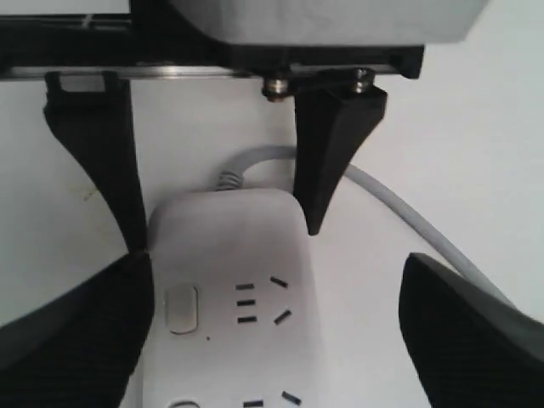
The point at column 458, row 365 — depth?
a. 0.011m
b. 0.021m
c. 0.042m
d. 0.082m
d
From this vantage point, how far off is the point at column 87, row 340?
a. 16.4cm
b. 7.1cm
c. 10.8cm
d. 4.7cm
b
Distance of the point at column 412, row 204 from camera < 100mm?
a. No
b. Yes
a
